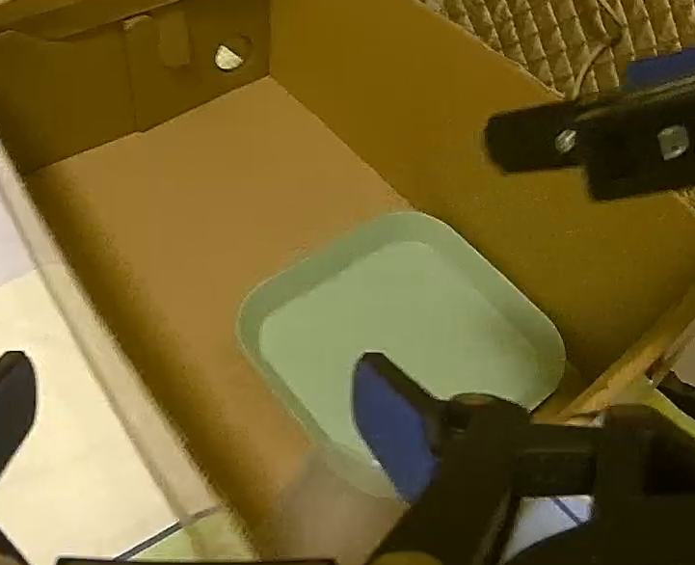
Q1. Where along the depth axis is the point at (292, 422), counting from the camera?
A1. About 0.339 m from the camera.

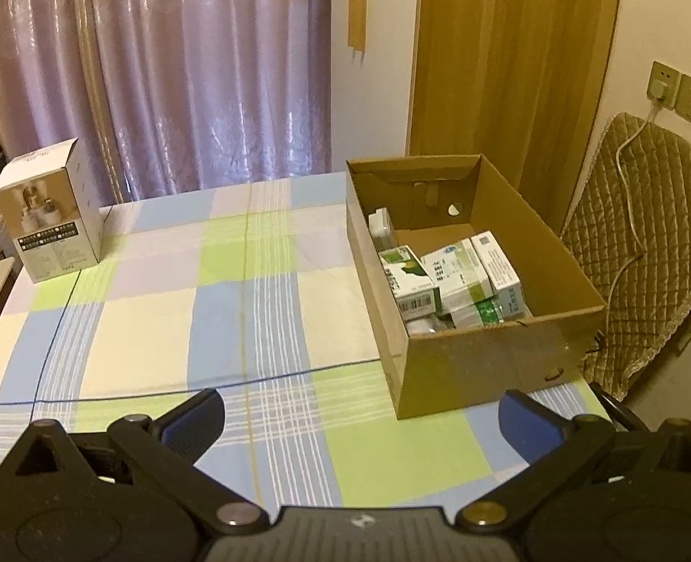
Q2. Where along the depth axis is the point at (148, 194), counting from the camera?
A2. About 1.577 m from the camera.

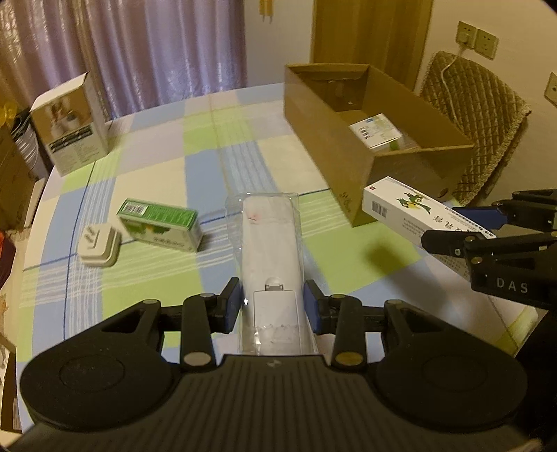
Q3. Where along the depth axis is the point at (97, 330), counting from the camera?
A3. About 0.063 m from the camera.

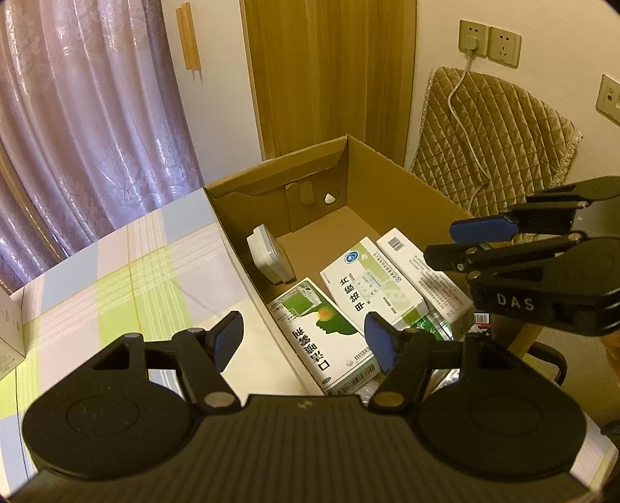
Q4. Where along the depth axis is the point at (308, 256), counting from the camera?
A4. About 0.404 m from the camera.

